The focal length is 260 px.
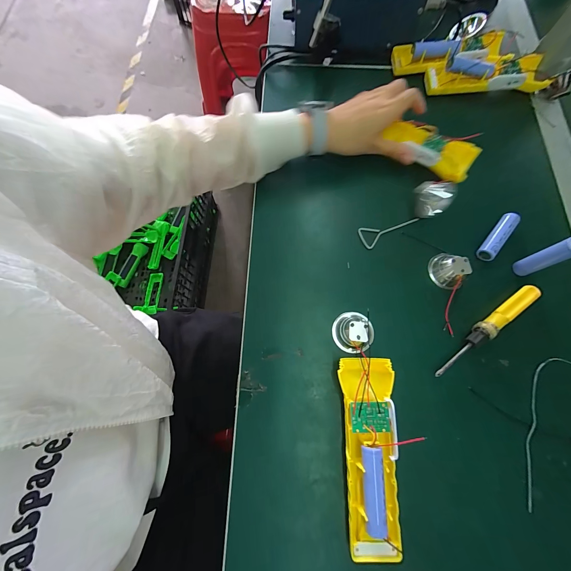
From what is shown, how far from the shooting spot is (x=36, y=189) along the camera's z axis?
0.589 feet

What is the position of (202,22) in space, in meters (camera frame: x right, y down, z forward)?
(-0.260, -0.825, 0.824)

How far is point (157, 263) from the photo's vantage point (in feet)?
3.00

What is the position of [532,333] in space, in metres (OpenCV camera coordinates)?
(0.268, 0.052, 0.285)

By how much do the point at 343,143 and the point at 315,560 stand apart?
1.387 ft

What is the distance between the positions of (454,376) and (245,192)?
110.5 cm

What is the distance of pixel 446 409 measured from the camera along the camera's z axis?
0.27m

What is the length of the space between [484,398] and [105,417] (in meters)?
0.36

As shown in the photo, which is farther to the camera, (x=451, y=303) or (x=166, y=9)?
(x=166, y=9)

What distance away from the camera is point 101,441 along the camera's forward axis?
0.23 metres

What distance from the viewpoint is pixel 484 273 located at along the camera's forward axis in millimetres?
309

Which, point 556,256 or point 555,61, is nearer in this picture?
point 556,256

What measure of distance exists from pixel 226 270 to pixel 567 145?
98.5 centimetres

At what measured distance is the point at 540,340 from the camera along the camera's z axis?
0.28 metres

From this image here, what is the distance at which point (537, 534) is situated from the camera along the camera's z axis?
23.6 cm

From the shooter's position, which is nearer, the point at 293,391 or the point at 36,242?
the point at 36,242

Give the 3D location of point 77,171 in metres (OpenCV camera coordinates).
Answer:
(-0.159, -0.087, 0.201)

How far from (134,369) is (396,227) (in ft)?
1.04

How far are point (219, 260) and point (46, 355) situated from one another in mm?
972

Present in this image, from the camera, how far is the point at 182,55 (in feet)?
4.83

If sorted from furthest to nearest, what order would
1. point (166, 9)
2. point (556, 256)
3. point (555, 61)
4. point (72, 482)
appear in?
point (166, 9) → point (555, 61) → point (556, 256) → point (72, 482)

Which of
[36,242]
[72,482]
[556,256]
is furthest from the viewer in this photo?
[556,256]

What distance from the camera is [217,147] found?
0.918 ft
